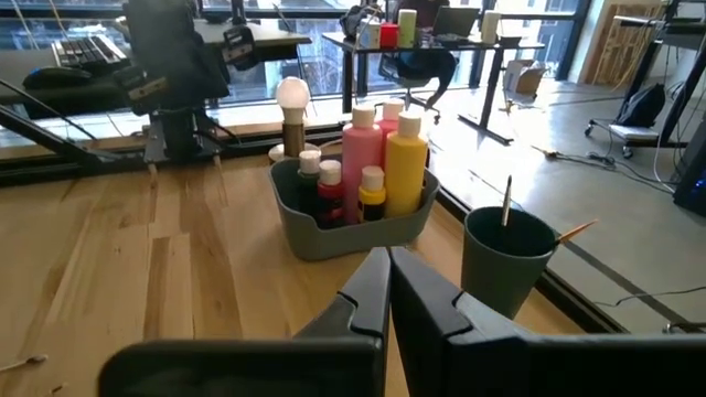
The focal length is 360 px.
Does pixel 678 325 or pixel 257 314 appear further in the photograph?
pixel 678 325

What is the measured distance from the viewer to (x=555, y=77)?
5019mm

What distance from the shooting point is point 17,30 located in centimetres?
251.0

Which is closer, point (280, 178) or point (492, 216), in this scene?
point (492, 216)

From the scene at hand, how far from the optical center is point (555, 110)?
3.87 m

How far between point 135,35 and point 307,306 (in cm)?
39.1

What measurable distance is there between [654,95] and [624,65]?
2.05 meters

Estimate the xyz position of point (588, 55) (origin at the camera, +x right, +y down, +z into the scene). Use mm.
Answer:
(2956, -1850, 4580)

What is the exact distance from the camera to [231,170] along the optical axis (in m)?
0.64

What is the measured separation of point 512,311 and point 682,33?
3.08 m

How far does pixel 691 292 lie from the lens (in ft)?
5.15

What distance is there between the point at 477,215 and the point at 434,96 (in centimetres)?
304.9

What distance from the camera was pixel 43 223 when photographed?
0.48 metres

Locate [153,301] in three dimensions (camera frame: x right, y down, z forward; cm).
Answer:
(-21.8, 10.9, 37.3)

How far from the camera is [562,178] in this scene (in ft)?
8.28

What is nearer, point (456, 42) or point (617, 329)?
point (617, 329)

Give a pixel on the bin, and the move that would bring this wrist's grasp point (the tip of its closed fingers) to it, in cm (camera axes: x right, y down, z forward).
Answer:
[353,231], offset (-1.8, 2.0, 31.4)

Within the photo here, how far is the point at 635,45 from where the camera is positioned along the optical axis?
4447mm
